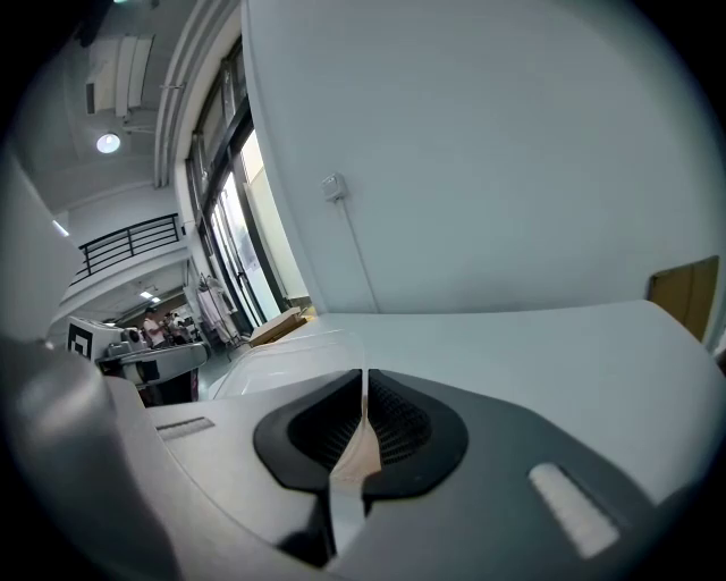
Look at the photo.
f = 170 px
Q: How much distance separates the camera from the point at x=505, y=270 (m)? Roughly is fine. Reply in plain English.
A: From where the picture was taken, the point at x=505, y=270 is about 0.41 metres away.
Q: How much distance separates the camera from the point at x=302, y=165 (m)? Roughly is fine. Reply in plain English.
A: From where the picture was taken, the point at x=302, y=165 is about 0.64 metres away.
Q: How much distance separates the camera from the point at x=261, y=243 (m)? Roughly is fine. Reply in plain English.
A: From where the picture was taken, the point at x=261, y=243 is about 1.64 metres away.
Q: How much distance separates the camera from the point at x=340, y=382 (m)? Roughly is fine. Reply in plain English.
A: From where the picture was taken, the point at x=340, y=382 is about 0.09 metres away.
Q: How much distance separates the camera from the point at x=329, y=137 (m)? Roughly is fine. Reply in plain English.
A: From where the picture was taken, the point at x=329, y=137 is about 0.53 metres away.
